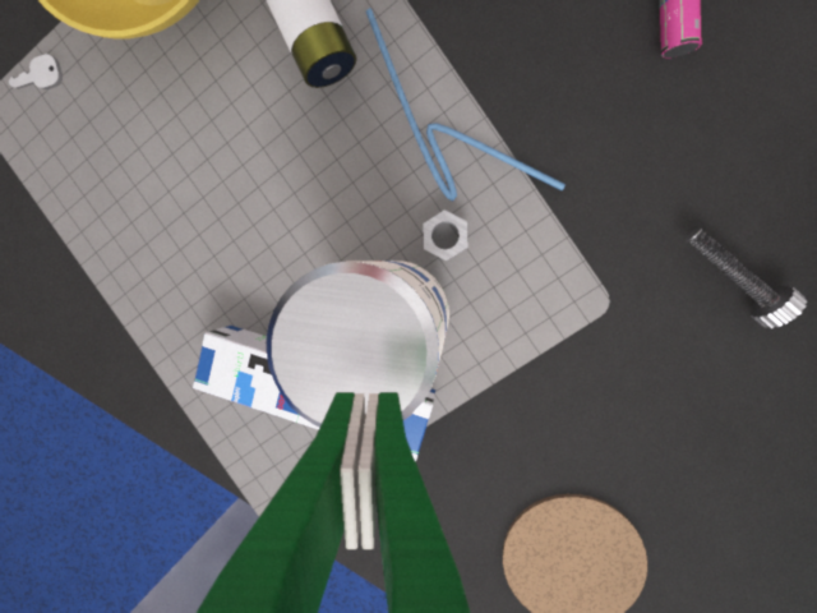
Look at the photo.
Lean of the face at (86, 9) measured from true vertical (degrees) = 44
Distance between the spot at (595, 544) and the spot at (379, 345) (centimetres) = 22.1
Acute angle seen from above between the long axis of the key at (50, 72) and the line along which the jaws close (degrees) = 13
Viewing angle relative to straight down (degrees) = 9
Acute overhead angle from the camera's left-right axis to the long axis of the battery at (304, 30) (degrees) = 64
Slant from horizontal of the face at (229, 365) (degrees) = 0
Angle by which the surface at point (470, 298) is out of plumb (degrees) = 90
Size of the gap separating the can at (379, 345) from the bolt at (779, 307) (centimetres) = 13.7
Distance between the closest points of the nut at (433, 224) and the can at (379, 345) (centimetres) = 1.1
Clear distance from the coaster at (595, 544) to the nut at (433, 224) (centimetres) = 16.4
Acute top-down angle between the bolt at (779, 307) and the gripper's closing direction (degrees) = 41
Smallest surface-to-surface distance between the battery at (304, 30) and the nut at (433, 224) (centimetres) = 10.1
